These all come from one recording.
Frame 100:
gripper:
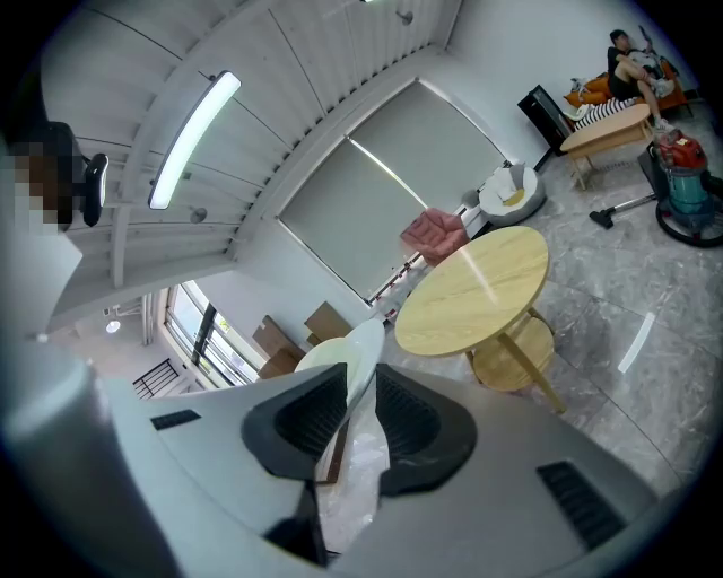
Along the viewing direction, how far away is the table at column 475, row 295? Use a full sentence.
Measured from the camera, the table at column 475, row 295 is 0.40 meters away.
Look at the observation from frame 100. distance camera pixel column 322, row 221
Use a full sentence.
Looking through the camera, pixel column 322, row 221 is about 2.45 meters away.
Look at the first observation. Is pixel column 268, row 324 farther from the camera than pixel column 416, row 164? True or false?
true
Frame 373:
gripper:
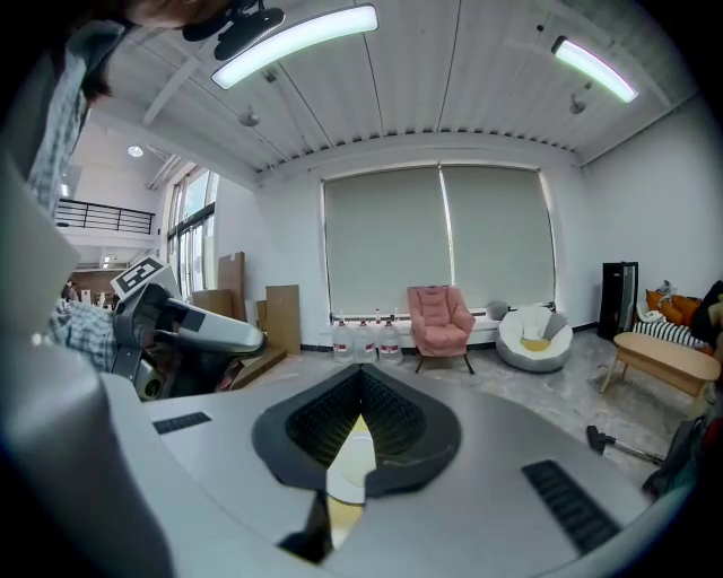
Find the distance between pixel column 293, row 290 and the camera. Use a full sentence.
The image puts pixel column 293, row 290 at a depth of 2.25 meters.
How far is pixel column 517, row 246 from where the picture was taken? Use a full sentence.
The z-distance from the camera to pixel column 517, row 246 is 1.74 meters.
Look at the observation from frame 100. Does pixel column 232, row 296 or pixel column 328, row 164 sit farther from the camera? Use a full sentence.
Of pixel column 232, row 296 and pixel column 328, row 164, the one sitting further away is pixel column 232, row 296.
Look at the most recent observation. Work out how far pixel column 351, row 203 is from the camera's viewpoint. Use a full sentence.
From where the picture was taken, pixel column 351, row 203 is about 2.22 meters away.
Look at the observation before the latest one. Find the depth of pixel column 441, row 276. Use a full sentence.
Relative to the camera, pixel column 441, row 276 sits at a depth of 0.67 meters.
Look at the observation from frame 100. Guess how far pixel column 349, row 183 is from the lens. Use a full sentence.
Pixel column 349, row 183 has a depth from the camera of 2.28 meters.
